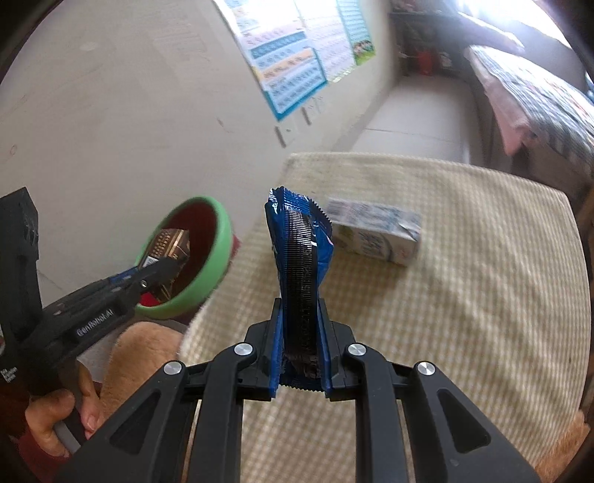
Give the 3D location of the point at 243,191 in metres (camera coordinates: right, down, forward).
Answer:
(-0.167, -0.183, 0.677)

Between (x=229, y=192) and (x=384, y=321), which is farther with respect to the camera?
(x=229, y=192)

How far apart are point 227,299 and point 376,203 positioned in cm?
23.8

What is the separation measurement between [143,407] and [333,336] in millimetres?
73

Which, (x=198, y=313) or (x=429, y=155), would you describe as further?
(x=429, y=155)

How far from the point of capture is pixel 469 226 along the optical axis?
22.5 cm

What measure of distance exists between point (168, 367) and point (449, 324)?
0.232 metres

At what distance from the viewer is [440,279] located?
210mm

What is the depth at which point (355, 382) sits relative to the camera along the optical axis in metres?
0.063

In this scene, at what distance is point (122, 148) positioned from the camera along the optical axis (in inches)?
13.73

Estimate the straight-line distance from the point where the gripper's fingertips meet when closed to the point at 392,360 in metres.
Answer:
0.127

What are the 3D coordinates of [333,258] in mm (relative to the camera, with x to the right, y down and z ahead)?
(43, 10, 270)

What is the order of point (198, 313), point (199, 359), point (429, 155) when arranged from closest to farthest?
point (199, 359) → point (198, 313) → point (429, 155)

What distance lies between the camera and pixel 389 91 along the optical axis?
1366mm

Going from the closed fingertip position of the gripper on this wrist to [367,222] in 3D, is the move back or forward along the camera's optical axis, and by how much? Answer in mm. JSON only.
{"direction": "forward", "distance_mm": 91}

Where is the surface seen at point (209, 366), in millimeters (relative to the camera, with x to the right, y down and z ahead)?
(-31, 41, 69)

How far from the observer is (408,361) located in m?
0.180

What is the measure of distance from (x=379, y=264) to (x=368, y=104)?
135.6cm

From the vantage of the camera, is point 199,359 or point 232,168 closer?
point 199,359

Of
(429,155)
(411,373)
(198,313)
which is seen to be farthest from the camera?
(429,155)

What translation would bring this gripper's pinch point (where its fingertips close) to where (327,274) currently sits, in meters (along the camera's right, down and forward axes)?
(0.033, -0.010, 0.133)

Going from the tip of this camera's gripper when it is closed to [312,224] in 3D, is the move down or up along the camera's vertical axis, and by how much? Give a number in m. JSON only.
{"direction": "up", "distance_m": 0.049}

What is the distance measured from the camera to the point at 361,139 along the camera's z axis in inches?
44.37

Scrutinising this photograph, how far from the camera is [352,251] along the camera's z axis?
262 mm

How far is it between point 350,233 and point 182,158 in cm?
47.1

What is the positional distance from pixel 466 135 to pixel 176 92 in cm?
136.1

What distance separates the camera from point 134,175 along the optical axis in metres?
0.396
